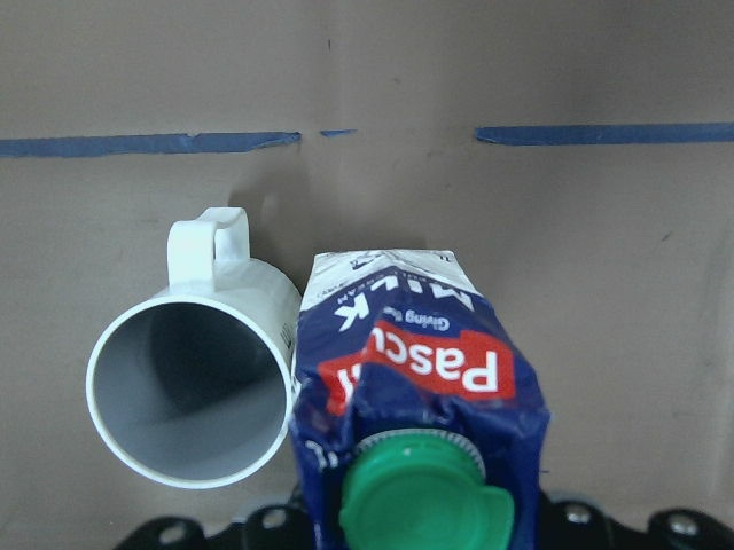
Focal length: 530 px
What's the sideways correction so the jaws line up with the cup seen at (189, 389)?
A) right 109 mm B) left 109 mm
B
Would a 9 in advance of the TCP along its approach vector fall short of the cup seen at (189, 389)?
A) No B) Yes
A
